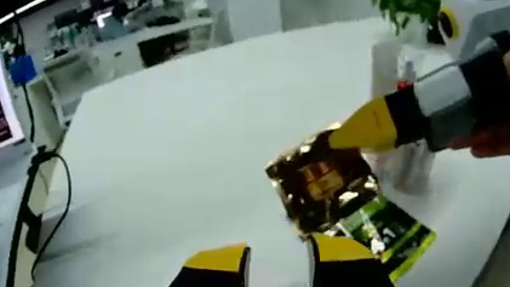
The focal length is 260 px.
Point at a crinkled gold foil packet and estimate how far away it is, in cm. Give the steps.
Location: (322, 182)
Edge pixels: (284, 204), (362, 157)
Span in the image = sqrt((362 - 284)^2 + (204 - 157)^2) = 91 px
Real span: about 6.2 cm
Depth = focal length * real span / span in the image = 260 * 6.2 / 91 = 17.7 cm
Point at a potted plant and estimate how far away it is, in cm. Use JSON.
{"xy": [408, 5], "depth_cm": 83.0}
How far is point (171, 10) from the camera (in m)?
3.202
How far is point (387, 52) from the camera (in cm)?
25.6
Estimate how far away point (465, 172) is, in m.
0.303
